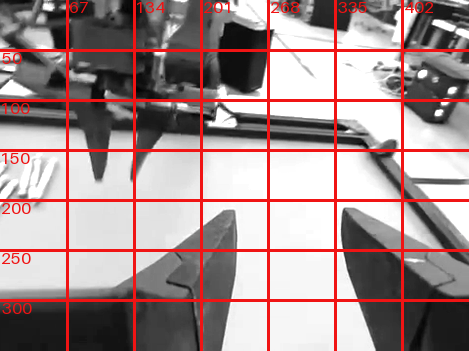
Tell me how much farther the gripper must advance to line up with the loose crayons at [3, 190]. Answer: approximately 26.0 cm
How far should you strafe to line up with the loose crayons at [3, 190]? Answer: 32.6 cm left
